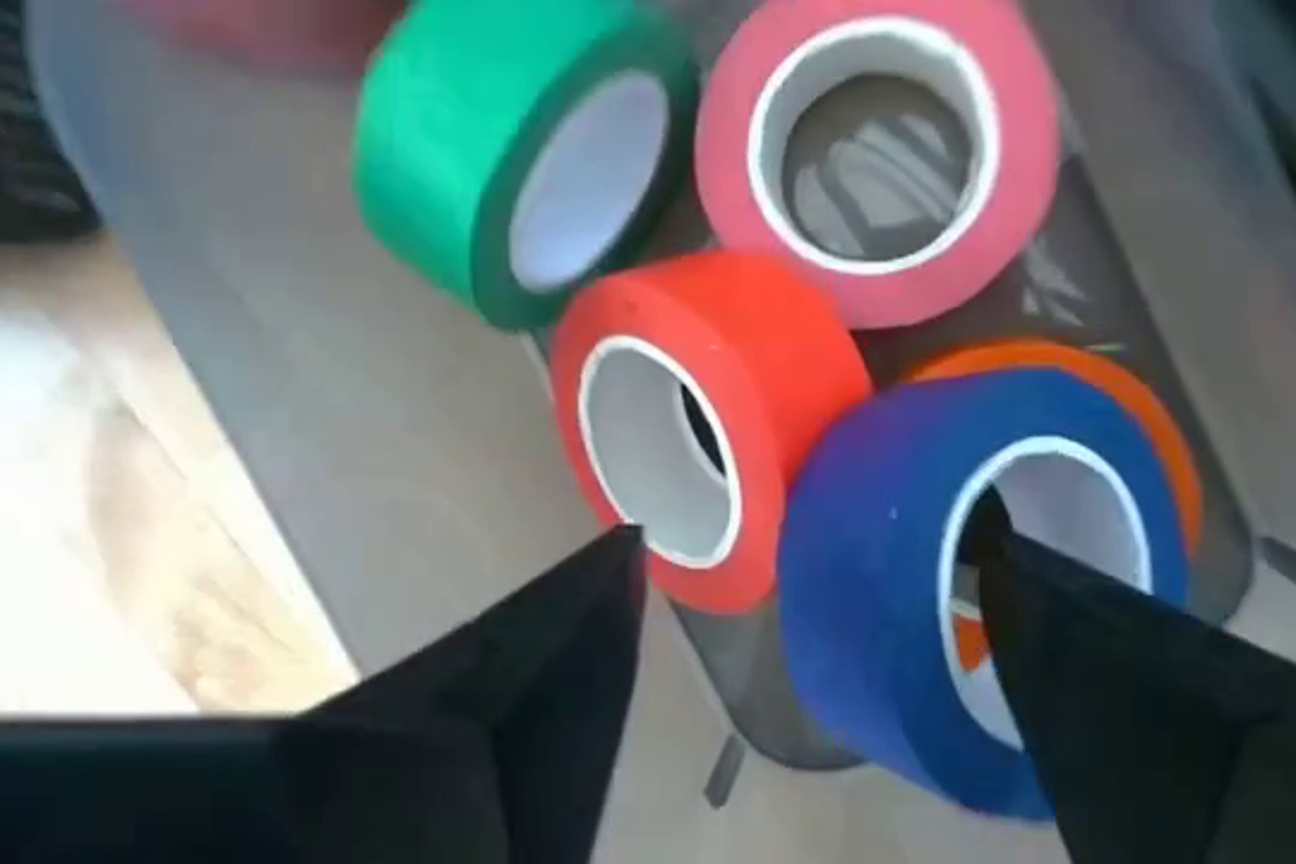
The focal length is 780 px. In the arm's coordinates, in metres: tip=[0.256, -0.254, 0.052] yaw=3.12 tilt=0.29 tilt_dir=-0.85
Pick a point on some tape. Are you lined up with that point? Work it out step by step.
Tape: at (872, 591)
Spot straight below the gripper: (821, 560)
Gap right in the image ≈ 0.007 m
Gap up in the image ≈ -0.001 m
Image right, in the arm's axes = (cos(yaw), sin(yaw)) = (cos(3.12), sin(3.12)) = (-1.000, 0.022)
Image up, in the arm's axes = (-sin(yaw), cos(yaw)) = (-0.022, -1.000)
Move = gap right * image right + gap up * image up = 0.007 * (-1.000, 0.022) + (-0.001) * (-0.022, -1.000) = (-0.007, 0.001) m
Goal = tip + move = (0.256, -0.254) + (-0.007, 0.001) = (0.249, -0.253) m
Distance to move = sqrt((-0.007)^2 + 0.001^2) = 0.007 m
Lined up (within 0.02 m)? 0.007 < 0.02, so yes
